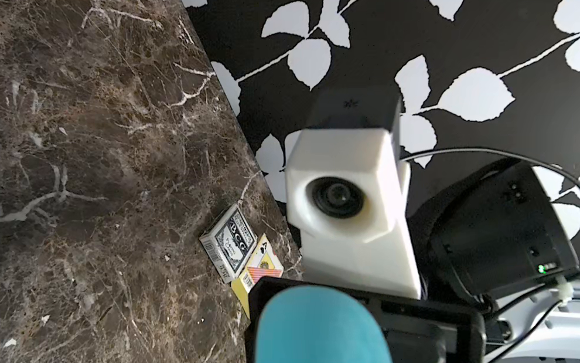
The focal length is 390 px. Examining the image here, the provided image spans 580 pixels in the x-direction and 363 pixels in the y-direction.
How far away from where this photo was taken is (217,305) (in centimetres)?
46.6

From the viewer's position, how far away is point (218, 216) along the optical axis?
539 mm

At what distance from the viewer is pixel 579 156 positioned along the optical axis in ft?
2.151

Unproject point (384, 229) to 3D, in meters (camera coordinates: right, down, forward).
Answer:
(0.030, 0.015, 0.131)

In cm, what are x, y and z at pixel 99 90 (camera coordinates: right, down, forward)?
(-20.8, -9.1, 42.3)

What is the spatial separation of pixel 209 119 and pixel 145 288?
303 millimetres

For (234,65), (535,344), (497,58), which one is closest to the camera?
(535,344)

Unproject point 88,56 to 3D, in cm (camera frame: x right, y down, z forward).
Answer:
(-22.2, -12.6, 42.6)

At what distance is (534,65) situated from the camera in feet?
2.100

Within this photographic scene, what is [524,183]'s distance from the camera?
0.192m

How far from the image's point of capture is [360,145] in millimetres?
127

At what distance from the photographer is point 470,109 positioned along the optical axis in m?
0.679

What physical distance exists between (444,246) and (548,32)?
1.864 ft

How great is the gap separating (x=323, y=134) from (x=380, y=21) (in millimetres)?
607

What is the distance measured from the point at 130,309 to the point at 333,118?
29.9 centimetres

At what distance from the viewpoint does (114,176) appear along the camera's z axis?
0.396 m

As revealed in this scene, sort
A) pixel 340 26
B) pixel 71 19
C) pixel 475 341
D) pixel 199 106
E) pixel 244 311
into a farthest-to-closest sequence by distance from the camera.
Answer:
pixel 340 26, pixel 199 106, pixel 244 311, pixel 71 19, pixel 475 341

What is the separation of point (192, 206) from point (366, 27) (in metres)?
0.415

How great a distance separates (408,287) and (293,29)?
2.078ft

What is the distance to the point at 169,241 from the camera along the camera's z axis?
1.418ft

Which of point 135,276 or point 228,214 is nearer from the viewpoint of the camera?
point 135,276

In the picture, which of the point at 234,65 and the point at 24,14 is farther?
the point at 234,65

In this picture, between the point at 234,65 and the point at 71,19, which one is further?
the point at 234,65
